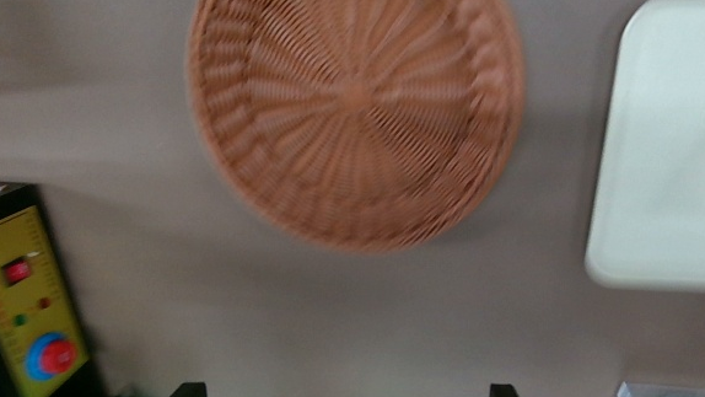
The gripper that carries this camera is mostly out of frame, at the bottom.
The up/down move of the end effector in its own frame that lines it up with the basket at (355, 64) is 163 millimeters up.
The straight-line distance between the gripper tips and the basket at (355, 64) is 346 millimeters.
